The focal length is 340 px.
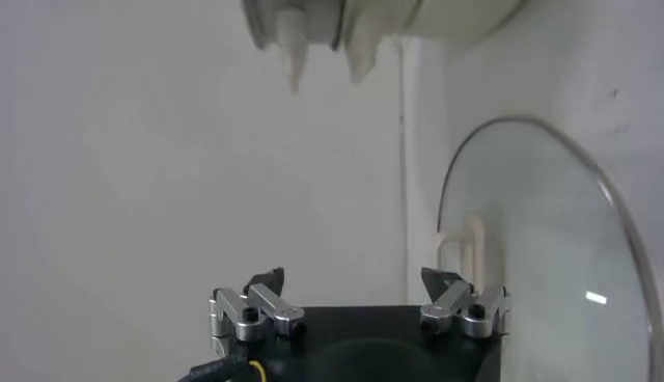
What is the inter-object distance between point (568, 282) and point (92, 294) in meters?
0.710

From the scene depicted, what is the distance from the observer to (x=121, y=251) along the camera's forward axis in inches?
23.57

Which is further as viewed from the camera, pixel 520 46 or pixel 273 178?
pixel 273 178

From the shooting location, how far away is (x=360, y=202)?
63.0cm

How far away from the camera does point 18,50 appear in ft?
1.807

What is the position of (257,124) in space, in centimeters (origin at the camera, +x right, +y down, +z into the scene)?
(-13.5, -12.2, 59.5)

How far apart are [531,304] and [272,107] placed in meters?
0.480

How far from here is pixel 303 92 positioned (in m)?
0.598

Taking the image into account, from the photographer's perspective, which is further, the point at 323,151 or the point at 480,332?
the point at 323,151

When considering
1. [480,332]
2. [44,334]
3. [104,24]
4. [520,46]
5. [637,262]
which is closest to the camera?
[480,332]

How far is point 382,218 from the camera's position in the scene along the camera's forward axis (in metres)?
0.637

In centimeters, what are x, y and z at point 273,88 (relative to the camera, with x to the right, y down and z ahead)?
(-10.7, -18.3, 59.1)

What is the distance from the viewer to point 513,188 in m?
0.307

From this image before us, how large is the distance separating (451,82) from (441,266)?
0.242m

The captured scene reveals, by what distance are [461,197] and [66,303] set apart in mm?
685

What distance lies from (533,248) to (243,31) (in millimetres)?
539

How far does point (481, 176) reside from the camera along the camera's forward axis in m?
0.360

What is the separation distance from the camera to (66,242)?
0.589 metres

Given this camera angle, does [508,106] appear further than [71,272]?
No

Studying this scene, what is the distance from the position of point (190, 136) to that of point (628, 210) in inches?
22.97

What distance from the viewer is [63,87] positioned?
0.560 meters

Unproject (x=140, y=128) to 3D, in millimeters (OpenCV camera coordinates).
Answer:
(-332, -112, 577)

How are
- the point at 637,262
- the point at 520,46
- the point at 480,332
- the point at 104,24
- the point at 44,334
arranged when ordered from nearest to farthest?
the point at 480,332 → the point at 637,262 → the point at 520,46 → the point at 104,24 → the point at 44,334
